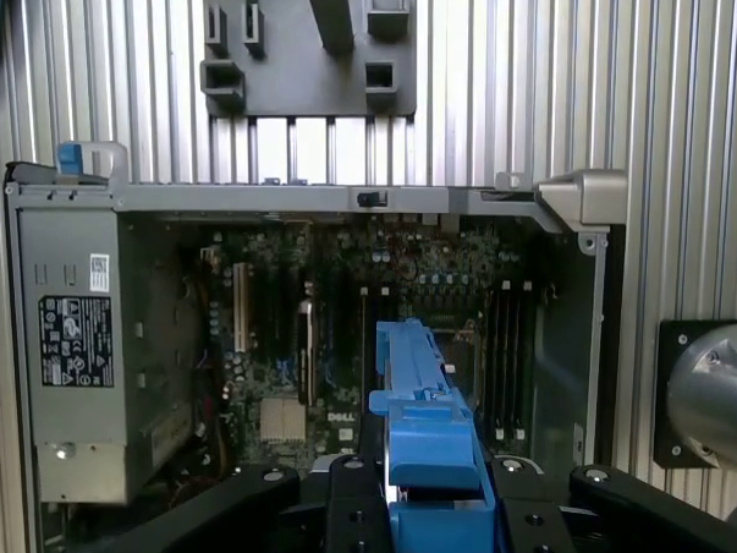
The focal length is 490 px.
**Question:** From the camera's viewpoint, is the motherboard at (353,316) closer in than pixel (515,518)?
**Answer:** no

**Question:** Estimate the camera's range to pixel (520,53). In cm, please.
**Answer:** 48.6 cm

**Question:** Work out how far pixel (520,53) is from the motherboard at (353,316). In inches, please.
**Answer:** 12.3 in

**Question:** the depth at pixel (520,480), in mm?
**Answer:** 108 mm

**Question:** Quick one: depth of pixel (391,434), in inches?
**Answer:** 4.4 in

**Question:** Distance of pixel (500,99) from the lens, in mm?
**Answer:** 488 mm

